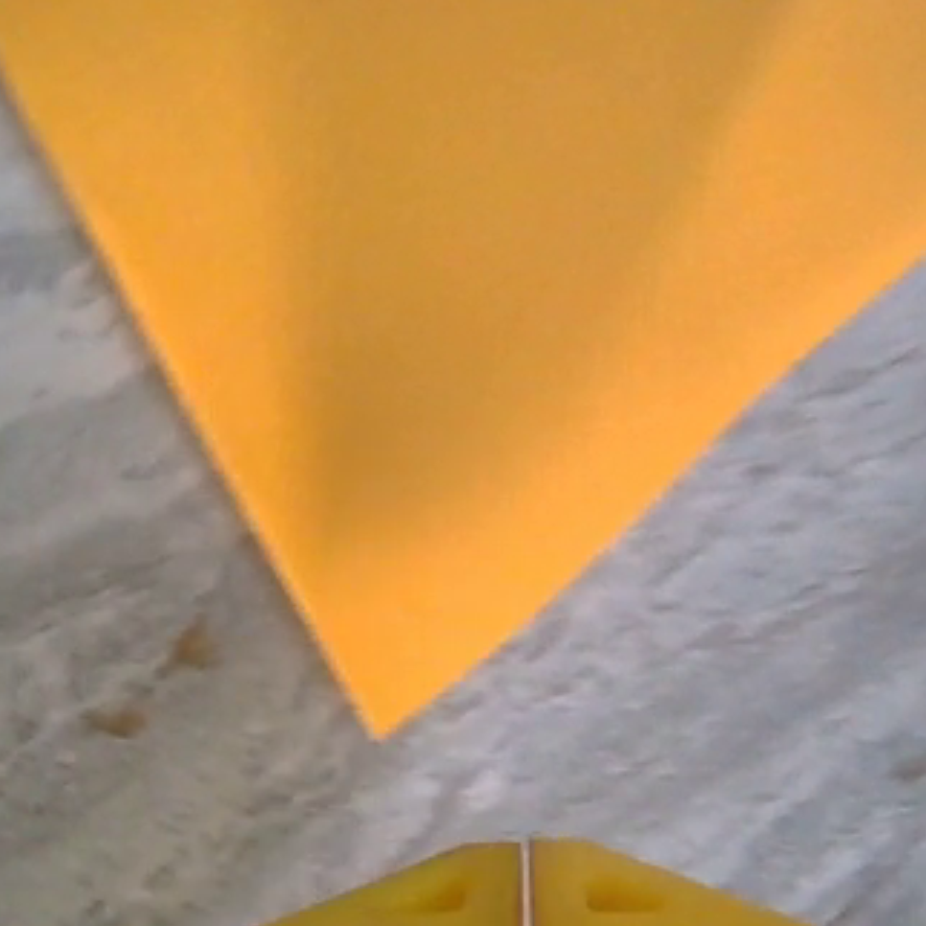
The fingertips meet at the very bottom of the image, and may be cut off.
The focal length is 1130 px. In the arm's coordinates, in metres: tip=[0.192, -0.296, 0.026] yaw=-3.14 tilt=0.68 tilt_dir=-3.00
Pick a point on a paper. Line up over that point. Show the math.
Paper: pixel (432, 219)
Where the gripper would land: (402, 798)
Gap right in the picture ≈ 0.004 m
Gap up in the picture ≈ 0.054 m
Picture right, in the arm's axes = (cos(yaw), sin(yaw)) = (cos(-3.14), sin(-3.14)) = (-1.000, -0.002)
Picture up, in the arm's axes = (-sin(yaw), cos(yaw)) = (0.002, -1.000)
Move = gap right · picture right + gap up · picture up = 0.004 · (-1.000, -0.002) + 0.054 · (0.002, -1.000) = (-0.004, -0.054) m
Goal = tip + move = (0.192, -0.296) + (-0.004, -0.054) = (0.188, -0.350) m
Length of the move = √((-0.004)² + (-0.054)²) = 0.054 m
Lined up already (within 0.02 m)? 0.054 ≥ 0.02, so no
